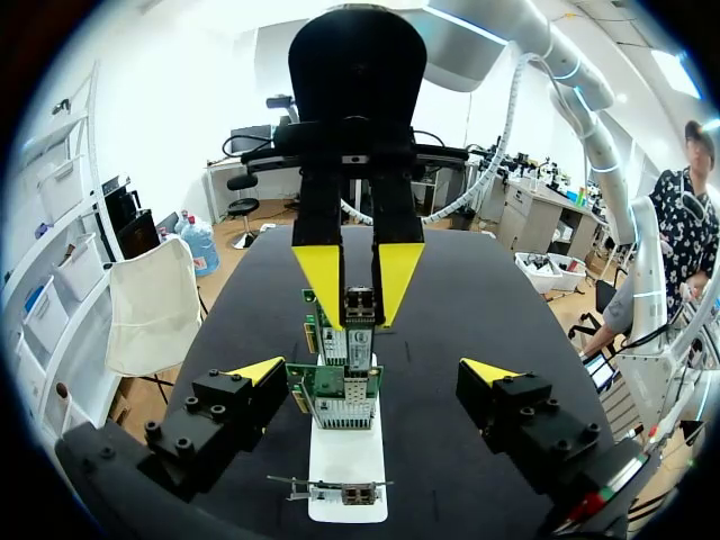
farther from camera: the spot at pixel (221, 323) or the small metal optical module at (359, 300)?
The spot at pixel (221, 323).

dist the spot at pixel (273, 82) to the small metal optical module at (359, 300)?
Approx. 3.30 m.

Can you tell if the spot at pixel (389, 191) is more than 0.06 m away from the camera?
Yes.

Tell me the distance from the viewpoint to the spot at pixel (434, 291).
Approx. 0.44 m.

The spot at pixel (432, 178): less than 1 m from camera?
No.

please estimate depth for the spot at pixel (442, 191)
Approx. 2.78 m.

